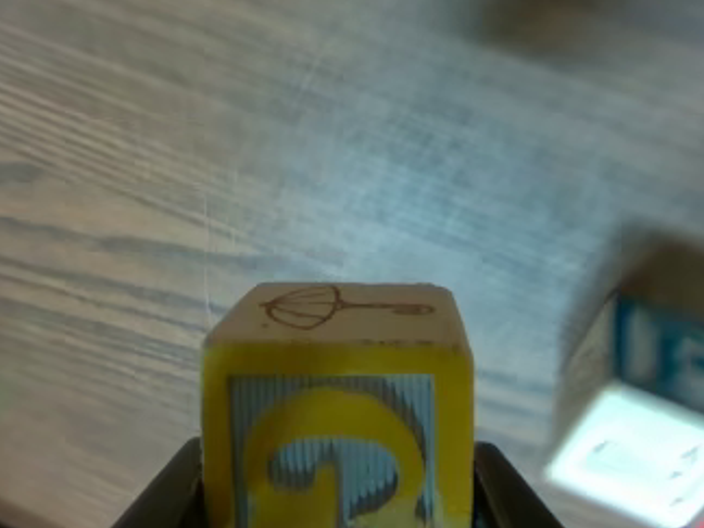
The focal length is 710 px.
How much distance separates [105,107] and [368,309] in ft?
0.37

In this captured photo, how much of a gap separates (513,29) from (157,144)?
0.295ft

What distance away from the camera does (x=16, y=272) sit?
0.22 m

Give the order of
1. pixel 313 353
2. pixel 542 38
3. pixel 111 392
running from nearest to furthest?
1. pixel 313 353
2. pixel 542 38
3. pixel 111 392

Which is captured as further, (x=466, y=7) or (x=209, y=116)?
(x=209, y=116)

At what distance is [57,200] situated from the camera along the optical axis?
194 mm

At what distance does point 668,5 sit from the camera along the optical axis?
0.400 feet

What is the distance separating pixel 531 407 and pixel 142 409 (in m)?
0.13

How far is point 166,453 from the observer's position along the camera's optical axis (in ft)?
0.80

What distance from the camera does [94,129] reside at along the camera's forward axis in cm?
17.6

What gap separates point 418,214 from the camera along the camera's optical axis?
0.528 feet

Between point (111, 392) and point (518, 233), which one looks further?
point (111, 392)

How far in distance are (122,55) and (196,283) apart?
65mm

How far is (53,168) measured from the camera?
0.19m

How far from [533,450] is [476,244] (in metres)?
0.07

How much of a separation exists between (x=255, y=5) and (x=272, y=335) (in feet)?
0.30

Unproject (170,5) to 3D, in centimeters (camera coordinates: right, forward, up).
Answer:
(-4.0, 15.0, 5.7)

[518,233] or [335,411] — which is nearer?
[335,411]

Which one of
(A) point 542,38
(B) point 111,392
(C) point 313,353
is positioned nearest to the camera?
(C) point 313,353

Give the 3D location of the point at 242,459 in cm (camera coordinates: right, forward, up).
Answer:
(-1.2, 7.9, -2.2)

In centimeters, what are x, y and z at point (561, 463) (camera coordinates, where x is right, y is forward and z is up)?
(4.3, 14.8, -4.1)

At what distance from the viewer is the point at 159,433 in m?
0.24

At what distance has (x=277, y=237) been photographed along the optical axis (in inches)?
6.98
